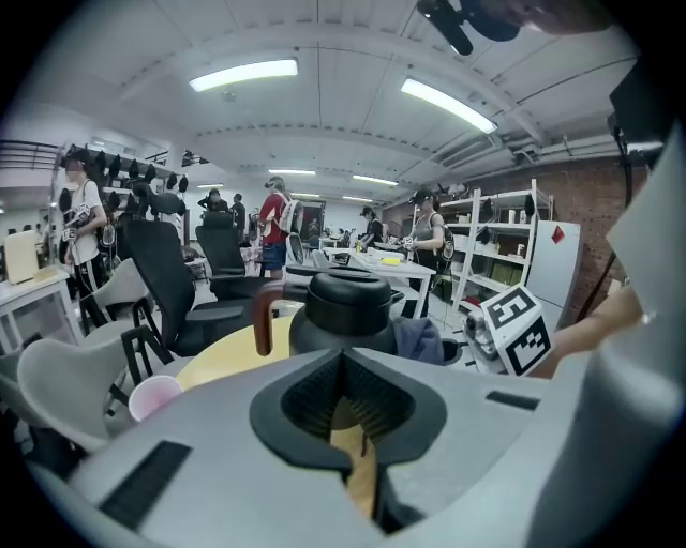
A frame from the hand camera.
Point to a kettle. (343, 309)
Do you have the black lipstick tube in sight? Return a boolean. false
